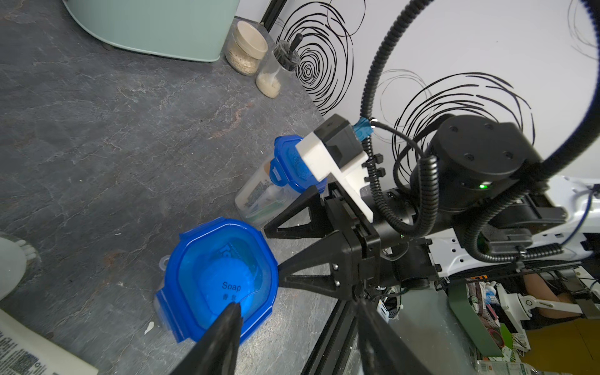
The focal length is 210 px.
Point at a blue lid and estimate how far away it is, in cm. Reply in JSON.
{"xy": [222, 267], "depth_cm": 15.9}
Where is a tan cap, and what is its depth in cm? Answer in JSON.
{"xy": [248, 38], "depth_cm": 46.8}
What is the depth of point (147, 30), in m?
0.322
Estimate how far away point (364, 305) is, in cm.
8.7
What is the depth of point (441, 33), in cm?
52.0
